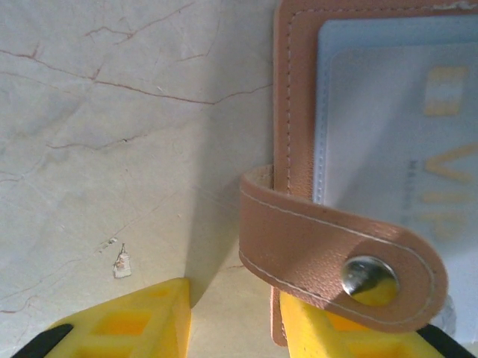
Q1. How far is the pale VIP card at (400, 134) from the end effector fingertips?
Options: 3.6 centimeters | 6.5 centimeters
A1. 6.5 centimeters

